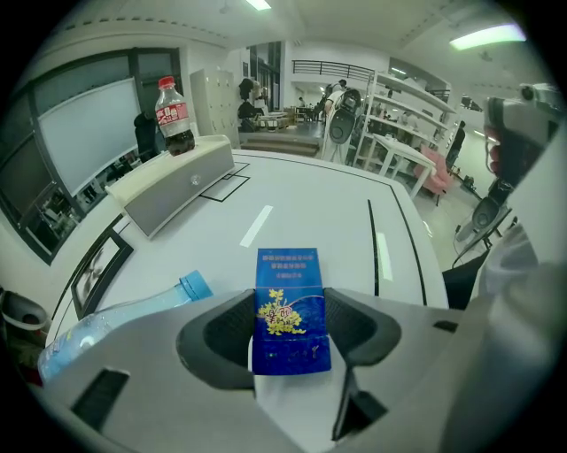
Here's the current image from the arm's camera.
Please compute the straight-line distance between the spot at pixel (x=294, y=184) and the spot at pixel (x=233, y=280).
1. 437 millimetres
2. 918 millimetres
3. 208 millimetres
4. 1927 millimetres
3

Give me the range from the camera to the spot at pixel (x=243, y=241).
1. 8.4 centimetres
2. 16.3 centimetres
2

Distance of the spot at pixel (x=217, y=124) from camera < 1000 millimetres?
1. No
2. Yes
1

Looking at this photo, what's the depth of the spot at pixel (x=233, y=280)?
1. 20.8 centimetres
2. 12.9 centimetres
2

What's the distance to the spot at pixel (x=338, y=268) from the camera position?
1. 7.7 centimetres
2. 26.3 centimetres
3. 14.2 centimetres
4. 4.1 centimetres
3

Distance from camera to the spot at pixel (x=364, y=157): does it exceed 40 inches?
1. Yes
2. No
1

